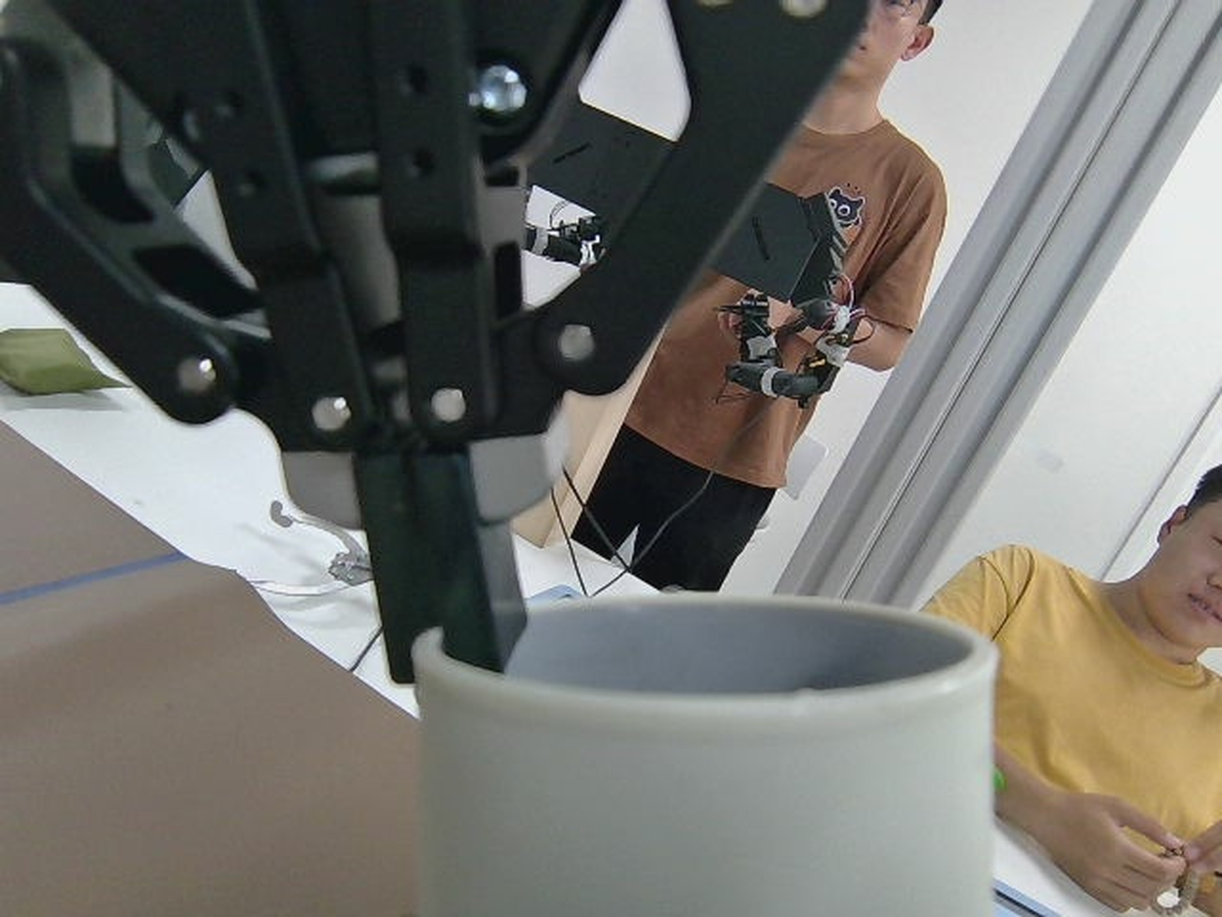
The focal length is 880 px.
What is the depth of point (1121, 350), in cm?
208.3
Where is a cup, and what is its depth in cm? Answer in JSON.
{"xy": [673, 755], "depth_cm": 9.7}
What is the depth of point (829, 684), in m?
0.165
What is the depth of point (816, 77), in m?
0.098
